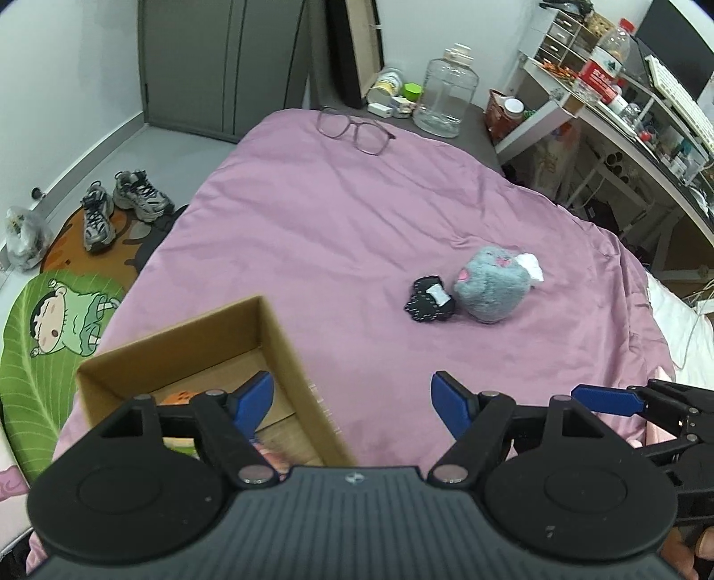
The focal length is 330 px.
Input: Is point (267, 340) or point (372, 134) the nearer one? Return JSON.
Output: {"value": "point (267, 340)"}
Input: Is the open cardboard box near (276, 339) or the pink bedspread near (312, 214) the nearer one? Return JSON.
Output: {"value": "open cardboard box"}
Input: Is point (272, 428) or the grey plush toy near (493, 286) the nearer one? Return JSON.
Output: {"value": "point (272, 428)"}
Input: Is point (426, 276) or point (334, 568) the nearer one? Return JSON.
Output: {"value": "point (334, 568)"}
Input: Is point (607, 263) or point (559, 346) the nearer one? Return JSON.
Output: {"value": "point (559, 346)"}
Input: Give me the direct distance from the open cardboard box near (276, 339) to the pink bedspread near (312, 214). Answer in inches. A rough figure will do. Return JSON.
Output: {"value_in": 9}
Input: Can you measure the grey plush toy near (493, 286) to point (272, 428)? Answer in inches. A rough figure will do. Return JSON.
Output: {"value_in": 11}
